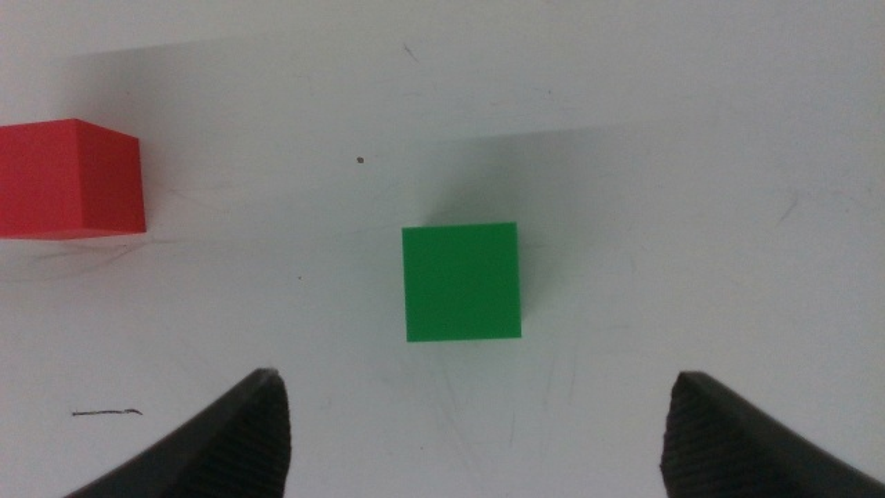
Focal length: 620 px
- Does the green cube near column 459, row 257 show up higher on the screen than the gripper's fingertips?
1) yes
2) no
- 1
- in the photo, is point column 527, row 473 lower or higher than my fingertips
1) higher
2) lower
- 2
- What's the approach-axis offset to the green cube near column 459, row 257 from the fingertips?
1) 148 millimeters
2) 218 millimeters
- 1
